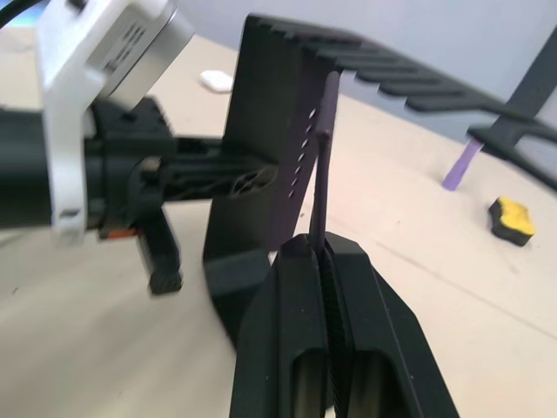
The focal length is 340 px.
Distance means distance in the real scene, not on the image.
The point at (302, 279) and the point at (424, 164) sit about 48 centimetres from each other.
Comparing how far the point at (368, 227) and the point at (167, 232) are from the camera, the farther is the point at (368, 227).
The distance between the lens and the point at (302, 279) is 7 centimetres.
Compared with the point at (105, 17), the point at (424, 164) is farther from the lens by 40 centimetres.
Between the point at (435, 171) and the point at (539, 266), the lens is nearest to the point at (539, 266).
